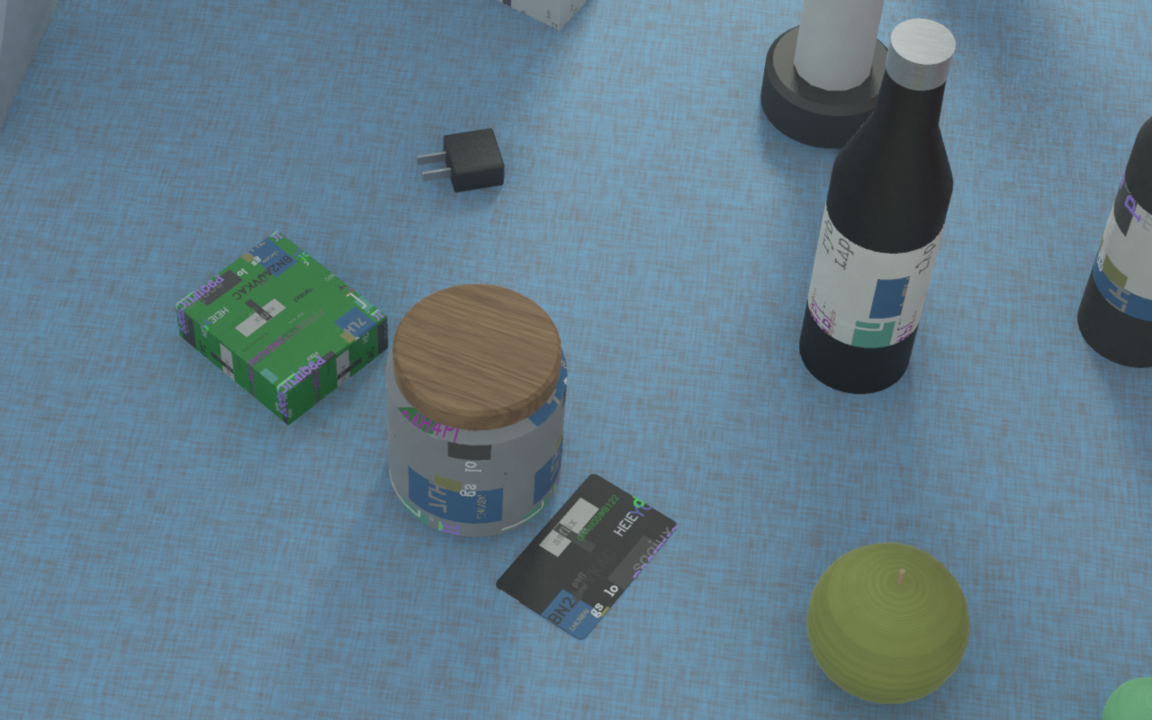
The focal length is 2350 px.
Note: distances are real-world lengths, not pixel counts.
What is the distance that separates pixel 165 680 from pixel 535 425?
0.216m

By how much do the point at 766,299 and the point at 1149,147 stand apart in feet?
0.750

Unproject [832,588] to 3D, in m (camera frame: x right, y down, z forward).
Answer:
(0.121, 0.107, 1.104)

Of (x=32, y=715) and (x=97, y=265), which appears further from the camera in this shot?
(x=97, y=265)

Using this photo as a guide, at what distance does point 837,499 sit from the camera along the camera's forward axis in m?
1.208

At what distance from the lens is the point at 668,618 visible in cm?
115.9

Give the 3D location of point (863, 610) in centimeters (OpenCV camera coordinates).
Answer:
(13.3, 11.6, 108.9)

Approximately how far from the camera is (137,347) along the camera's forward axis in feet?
4.094

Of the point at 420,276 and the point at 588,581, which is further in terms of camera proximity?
the point at 420,276

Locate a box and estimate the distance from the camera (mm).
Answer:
(283, 327), 1225 mm

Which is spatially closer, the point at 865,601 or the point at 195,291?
the point at 865,601

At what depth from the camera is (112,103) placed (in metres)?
1.356

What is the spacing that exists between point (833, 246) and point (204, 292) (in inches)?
13.01

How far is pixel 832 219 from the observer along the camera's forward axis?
1168 millimetres

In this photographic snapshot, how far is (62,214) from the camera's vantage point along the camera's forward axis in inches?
51.29

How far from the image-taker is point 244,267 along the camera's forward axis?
4.095 ft

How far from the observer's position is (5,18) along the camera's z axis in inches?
48.89

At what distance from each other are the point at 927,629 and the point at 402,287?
0.362 m

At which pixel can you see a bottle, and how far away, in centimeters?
[882,222], 114.3 centimeters
